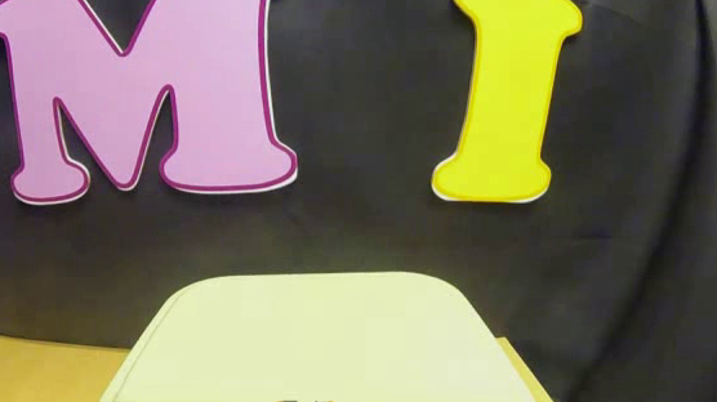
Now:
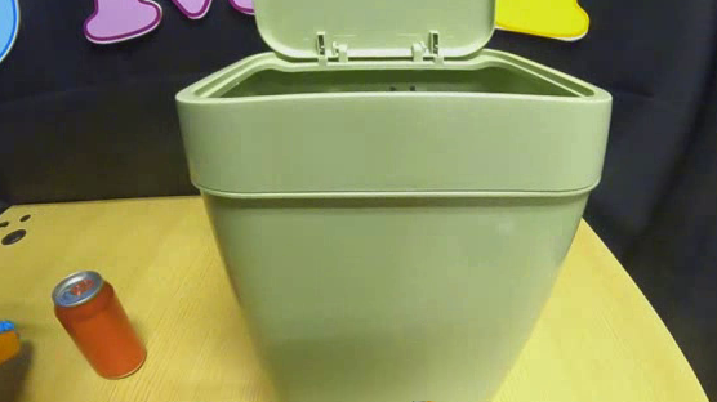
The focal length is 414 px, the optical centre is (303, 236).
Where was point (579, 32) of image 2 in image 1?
[537, 192]
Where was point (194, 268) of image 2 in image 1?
out of view
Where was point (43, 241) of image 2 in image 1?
out of view
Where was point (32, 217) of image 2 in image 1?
out of view
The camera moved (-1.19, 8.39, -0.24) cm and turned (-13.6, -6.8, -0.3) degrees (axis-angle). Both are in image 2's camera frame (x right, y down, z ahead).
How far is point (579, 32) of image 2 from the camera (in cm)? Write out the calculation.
In image 1: (537, 192)
Lens distortion: too large to triangulate
Estimated depth ≈ 23.2 cm
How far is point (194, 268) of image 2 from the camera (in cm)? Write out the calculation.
In image 1: out of view, so can't triangulate
Estimated depth ≈ 32.4 cm
